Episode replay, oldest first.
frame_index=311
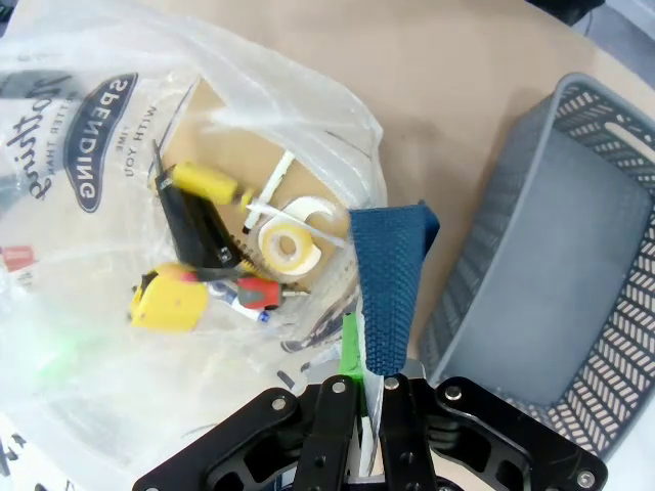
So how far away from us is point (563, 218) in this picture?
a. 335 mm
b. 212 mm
a
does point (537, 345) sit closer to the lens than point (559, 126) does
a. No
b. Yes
a
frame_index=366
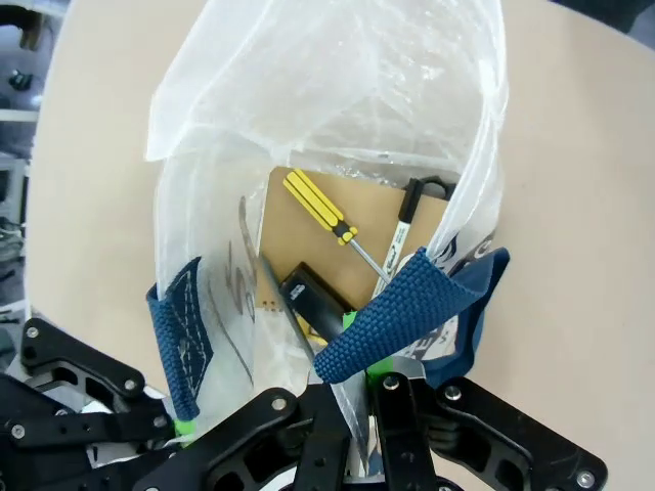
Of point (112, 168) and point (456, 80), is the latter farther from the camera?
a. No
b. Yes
a
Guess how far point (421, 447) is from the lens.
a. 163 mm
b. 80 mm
b
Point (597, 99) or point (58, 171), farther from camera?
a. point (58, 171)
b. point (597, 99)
a
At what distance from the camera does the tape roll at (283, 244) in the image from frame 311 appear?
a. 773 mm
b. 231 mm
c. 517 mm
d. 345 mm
d
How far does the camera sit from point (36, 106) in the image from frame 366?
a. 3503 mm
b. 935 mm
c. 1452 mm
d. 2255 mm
c
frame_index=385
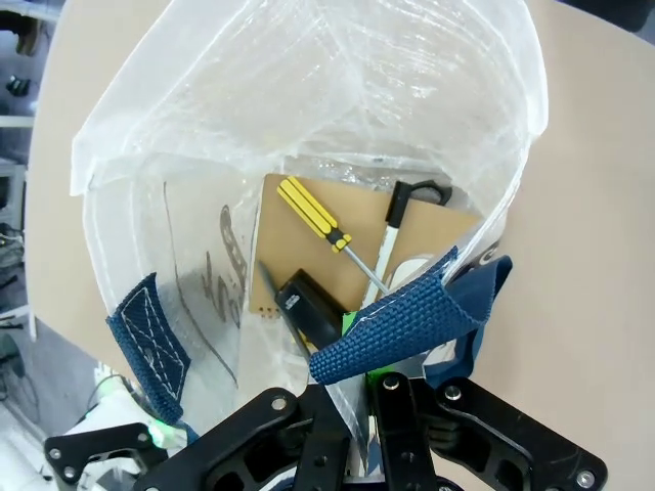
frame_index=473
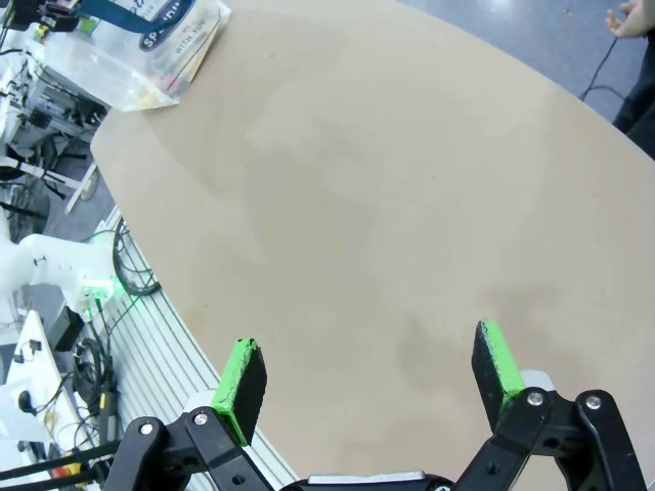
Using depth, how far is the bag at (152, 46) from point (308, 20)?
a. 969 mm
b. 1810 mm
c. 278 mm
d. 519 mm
c
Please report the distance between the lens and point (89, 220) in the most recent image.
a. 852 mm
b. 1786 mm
b
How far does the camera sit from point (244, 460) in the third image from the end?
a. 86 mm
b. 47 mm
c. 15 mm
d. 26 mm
a
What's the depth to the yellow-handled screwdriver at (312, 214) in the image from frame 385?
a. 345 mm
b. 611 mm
a
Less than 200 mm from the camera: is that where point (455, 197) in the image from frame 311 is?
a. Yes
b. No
b
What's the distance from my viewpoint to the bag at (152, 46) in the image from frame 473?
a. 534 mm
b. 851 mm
a
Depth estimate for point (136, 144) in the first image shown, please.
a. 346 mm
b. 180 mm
a
